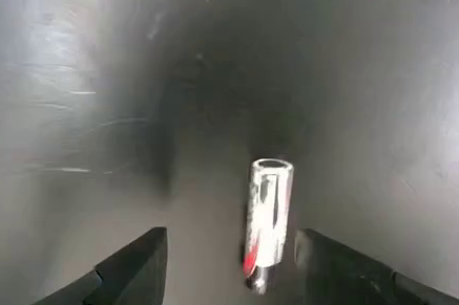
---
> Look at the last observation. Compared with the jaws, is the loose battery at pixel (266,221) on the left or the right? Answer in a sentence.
For alignment with the loose battery at pixel (266,221), the direction of travel is right.
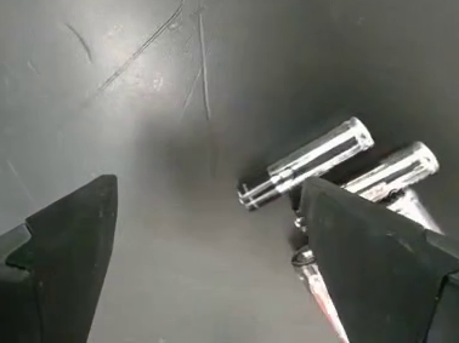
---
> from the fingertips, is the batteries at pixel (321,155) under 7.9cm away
Yes
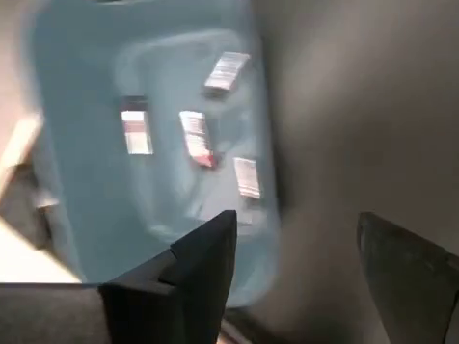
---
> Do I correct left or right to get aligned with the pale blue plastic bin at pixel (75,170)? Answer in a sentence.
In the photo, the pale blue plastic bin at pixel (75,170) is found to the left of the gripper.
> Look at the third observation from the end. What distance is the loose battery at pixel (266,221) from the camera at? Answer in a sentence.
Looking through the camera, the loose battery at pixel (266,221) is about 13cm away.
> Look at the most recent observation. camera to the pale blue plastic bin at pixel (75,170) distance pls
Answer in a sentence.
The pale blue plastic bin at pixel (75,170) appears at a camera distance of 23cm.
